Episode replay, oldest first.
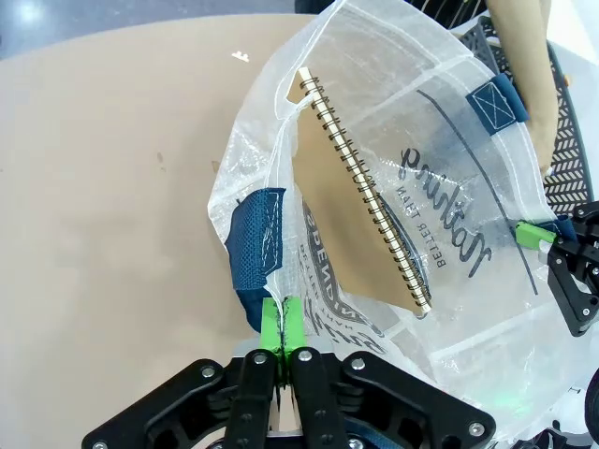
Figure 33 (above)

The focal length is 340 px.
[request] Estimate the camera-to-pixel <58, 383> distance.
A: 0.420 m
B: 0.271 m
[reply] B
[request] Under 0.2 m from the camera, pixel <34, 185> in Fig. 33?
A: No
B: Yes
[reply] A
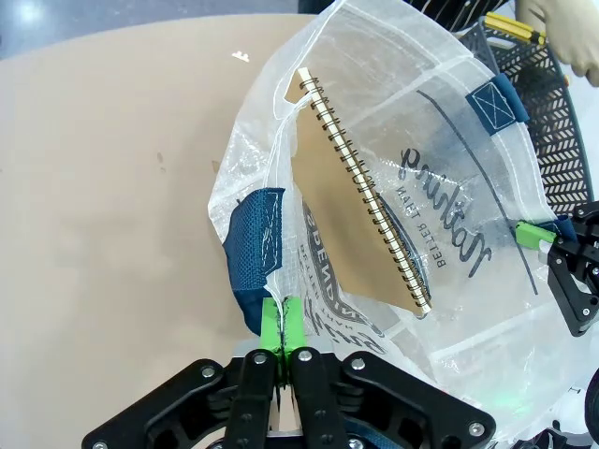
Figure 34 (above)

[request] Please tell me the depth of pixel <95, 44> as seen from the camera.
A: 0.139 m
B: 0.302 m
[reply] B
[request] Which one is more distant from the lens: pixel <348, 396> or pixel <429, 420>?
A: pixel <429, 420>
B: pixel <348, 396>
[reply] B
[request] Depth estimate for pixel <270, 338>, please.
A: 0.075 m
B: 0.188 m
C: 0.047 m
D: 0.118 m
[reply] D
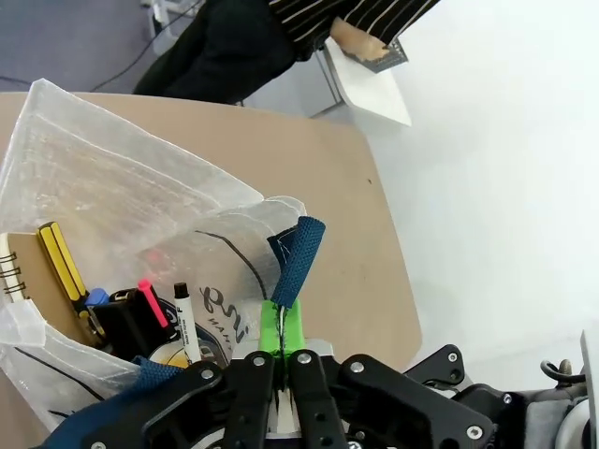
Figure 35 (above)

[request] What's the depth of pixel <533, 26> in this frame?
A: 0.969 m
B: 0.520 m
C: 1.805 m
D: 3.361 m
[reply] A
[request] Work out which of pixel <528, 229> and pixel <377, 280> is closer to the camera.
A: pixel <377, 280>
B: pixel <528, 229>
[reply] A
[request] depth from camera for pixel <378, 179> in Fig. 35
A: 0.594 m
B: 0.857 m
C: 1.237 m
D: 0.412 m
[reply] B
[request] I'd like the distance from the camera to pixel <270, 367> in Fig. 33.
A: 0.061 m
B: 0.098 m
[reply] B
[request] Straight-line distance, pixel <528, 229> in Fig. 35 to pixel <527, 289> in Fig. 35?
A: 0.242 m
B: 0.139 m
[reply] A
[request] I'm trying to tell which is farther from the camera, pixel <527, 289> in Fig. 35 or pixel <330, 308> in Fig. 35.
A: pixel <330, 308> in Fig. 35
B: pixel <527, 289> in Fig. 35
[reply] B
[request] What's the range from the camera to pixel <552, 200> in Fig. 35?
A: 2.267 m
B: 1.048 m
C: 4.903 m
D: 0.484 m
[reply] B
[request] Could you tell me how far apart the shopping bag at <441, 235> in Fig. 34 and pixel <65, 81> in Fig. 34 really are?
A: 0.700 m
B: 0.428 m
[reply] B
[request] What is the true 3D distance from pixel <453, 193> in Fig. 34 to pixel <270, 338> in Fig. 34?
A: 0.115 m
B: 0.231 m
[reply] B
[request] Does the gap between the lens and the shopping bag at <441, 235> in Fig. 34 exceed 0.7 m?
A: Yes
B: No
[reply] B
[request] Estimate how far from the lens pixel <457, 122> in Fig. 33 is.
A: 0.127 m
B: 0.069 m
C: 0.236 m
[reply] C
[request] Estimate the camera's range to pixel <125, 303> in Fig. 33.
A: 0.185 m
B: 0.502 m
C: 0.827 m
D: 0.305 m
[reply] D
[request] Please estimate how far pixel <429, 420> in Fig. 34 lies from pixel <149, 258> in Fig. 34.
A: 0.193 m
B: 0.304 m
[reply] B
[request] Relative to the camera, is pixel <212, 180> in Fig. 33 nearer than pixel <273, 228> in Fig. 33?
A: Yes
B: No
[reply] B
